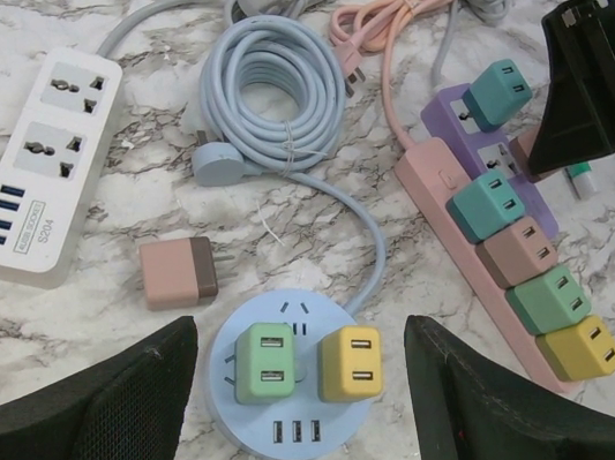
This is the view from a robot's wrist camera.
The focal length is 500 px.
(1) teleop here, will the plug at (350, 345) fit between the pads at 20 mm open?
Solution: No
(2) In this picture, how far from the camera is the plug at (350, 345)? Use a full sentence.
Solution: The z-distance from the camera to the plug at (350, 345) is 0.284 m.
